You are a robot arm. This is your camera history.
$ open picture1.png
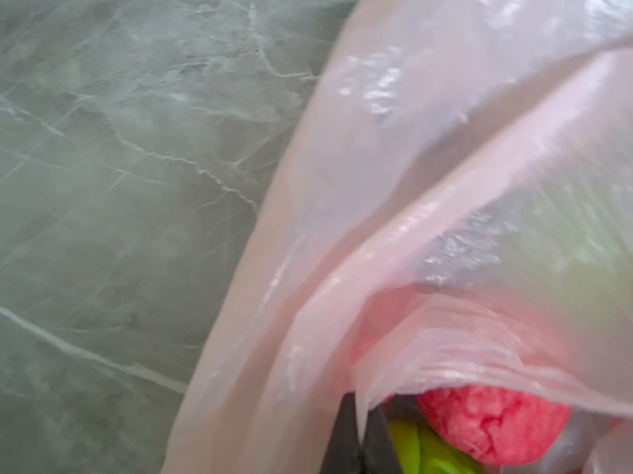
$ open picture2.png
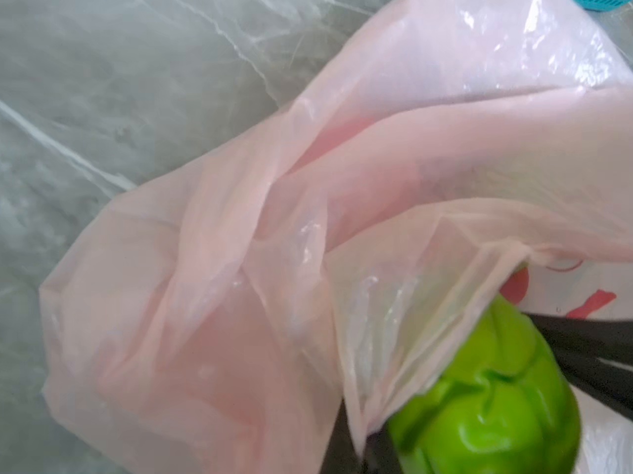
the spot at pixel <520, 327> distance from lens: 4 inches.
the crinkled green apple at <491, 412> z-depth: 3 inches.
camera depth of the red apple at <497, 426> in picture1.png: 5 inches.
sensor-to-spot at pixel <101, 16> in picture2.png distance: 8 inches.
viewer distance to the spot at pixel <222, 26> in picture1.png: 9 inches.
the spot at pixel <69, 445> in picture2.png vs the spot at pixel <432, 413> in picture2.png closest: The spot at pixel <432, 413> in picture2.png.
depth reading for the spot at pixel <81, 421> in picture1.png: 7 inches.
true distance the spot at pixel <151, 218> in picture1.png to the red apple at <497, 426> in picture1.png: 8 inches.
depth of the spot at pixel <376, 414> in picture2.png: 3 inches.
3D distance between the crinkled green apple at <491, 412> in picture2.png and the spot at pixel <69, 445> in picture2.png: 7 inches.
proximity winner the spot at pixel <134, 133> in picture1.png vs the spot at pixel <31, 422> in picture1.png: The spot at pixel <31, 422> in picture1.png.
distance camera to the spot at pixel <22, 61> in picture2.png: 7 inches.
